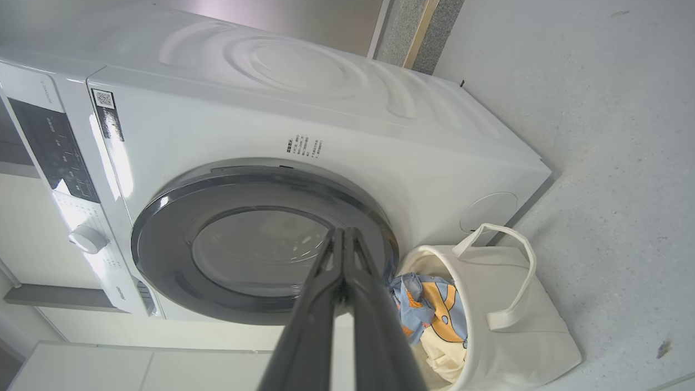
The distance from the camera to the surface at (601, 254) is 41.0cm.
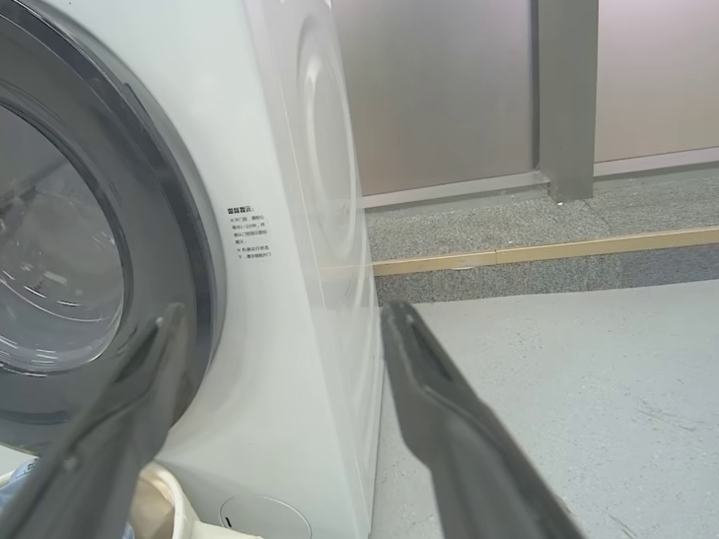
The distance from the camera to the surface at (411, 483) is 72.2cm.
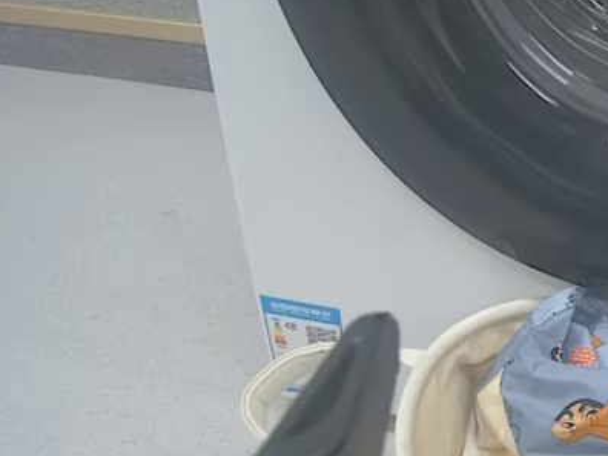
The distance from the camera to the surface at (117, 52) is 145.6cm.
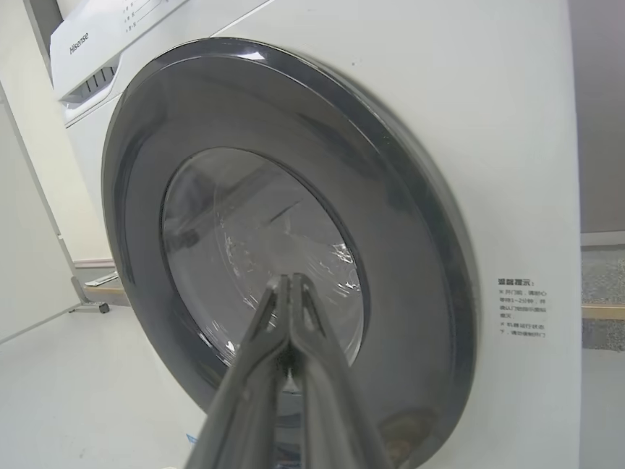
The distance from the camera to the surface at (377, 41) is 25.7cm.
